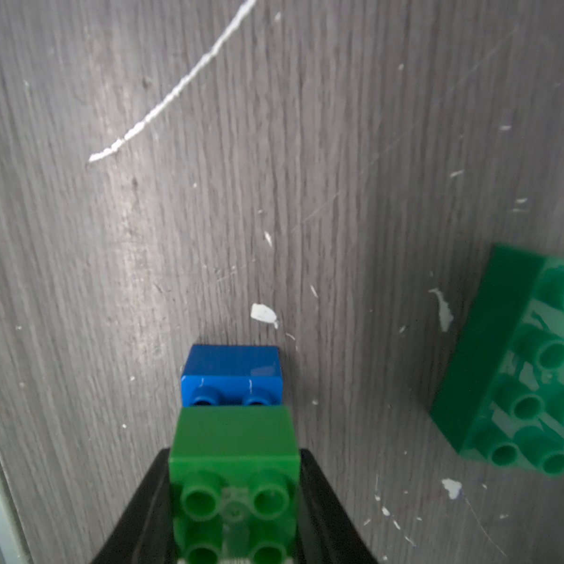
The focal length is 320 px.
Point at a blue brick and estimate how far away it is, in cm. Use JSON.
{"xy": [227, 374], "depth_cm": 9.5}
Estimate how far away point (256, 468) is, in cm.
7.1
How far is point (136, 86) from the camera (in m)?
0.092
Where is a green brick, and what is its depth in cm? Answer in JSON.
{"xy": [556, 318], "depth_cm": 8.7}
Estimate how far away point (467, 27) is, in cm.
8.4
